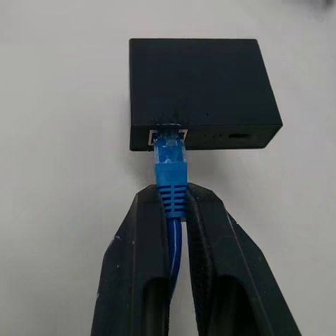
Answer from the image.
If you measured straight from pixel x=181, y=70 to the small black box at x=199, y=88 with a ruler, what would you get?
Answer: 0.010 m
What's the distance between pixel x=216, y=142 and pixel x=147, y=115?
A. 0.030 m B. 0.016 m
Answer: A
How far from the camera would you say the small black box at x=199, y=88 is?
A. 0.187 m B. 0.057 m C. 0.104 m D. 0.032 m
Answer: C
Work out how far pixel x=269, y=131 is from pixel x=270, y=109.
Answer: 0.008 m
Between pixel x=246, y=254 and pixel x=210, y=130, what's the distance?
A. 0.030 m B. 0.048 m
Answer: B
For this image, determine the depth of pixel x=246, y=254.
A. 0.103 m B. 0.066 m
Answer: B
